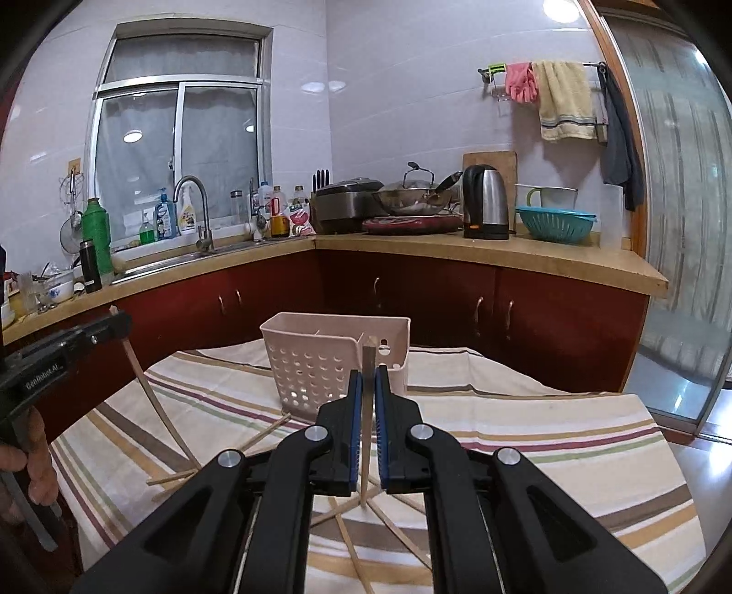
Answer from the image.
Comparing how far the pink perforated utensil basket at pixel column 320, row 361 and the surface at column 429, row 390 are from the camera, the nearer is the pink perforated utensil basket at pixel column 320, row 361.
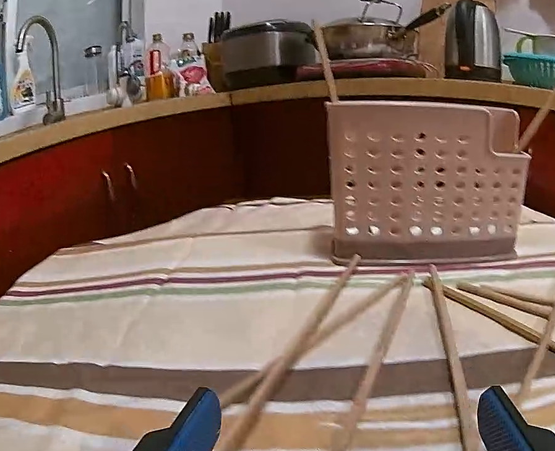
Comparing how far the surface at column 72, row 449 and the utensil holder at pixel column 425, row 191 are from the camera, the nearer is the surface at column 72, row 449.
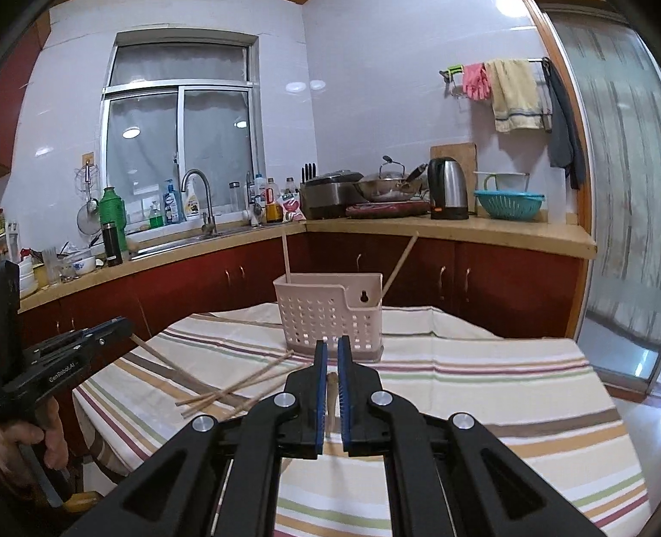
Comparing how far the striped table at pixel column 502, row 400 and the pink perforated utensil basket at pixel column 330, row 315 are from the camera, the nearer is the striped table.
